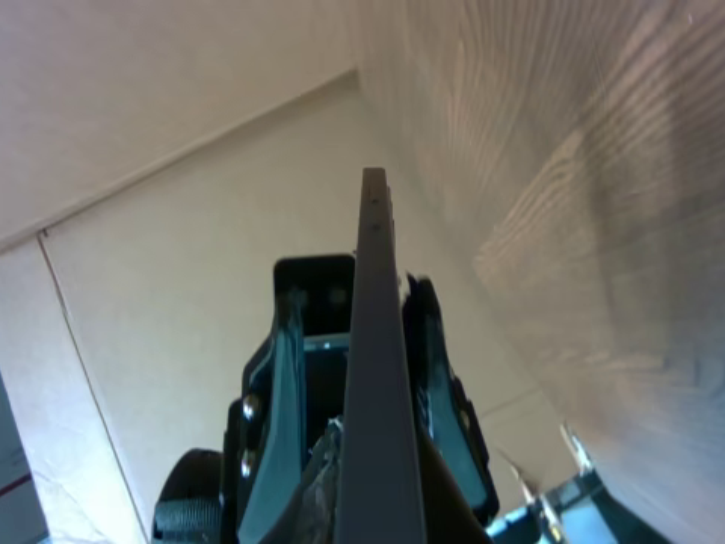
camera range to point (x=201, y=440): 860 mm.
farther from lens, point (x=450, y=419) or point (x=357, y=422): Point (x=450, y=419).
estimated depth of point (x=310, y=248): 881 mm.
